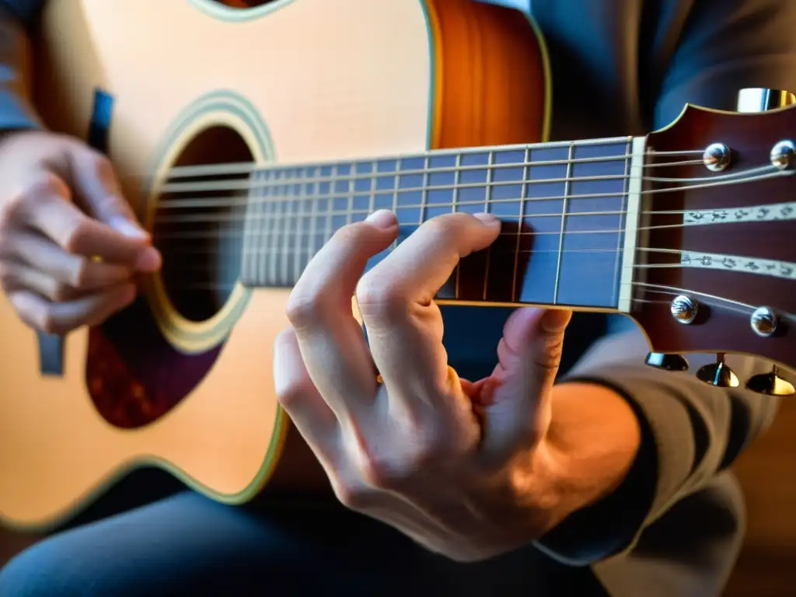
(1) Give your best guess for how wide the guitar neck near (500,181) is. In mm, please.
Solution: 51
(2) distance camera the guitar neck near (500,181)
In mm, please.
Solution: 334
